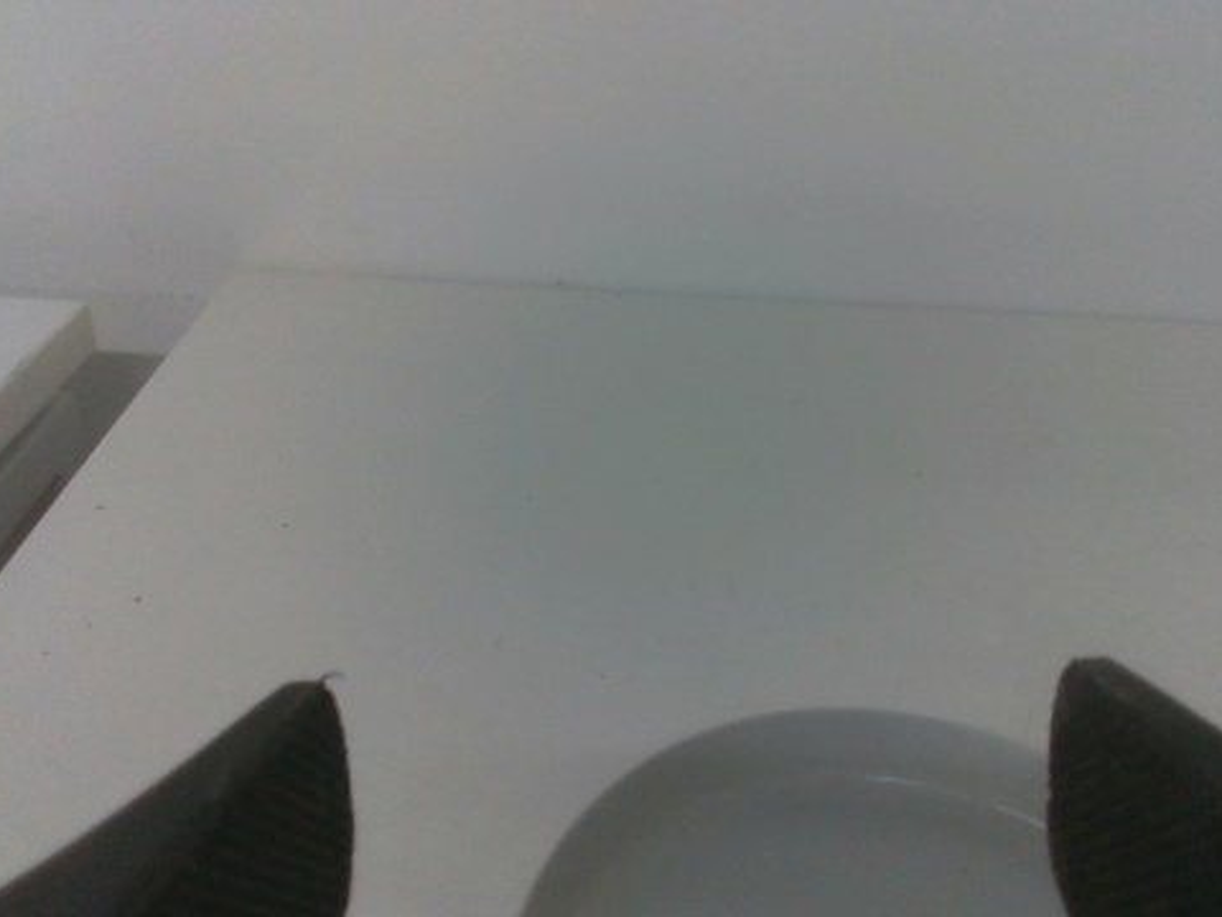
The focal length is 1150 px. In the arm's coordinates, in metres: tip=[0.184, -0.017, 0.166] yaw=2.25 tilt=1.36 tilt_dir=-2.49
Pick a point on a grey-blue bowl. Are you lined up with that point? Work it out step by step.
Grey-blue bowl: pixel (803, 821)
Where the gripper would land, going straight down: below the picture
Gap right in the picture ≈ 0.053 m
Gap up in the picture ≈ 0.133 m
Picture right, in the arm's axes = (cos(yaw), sin(yaw)) = (cos(2.25), sin(2.25)) = (-0.628, 0.778)
Picture up, in the arm's axes = (-sin(yaw), cos(yaw)) = (-0.778, -0.628)
Move = gap right * picture right + gap up * picture up = 0.053 * (-0.628, 0.778) + 0.133 * (-0.778, -0.628) = (-0.137, -0.042) m
New position = tip + move = (0.184, -0.017) + (-0.137, -0.042) = (0.047, -0.059) m
Distance to move = sqrt((-0.137)^2 + (-0.042)^2) = 0.143 m
Lined up (within 0.02 m)? 0.143 >= 0.02, so no
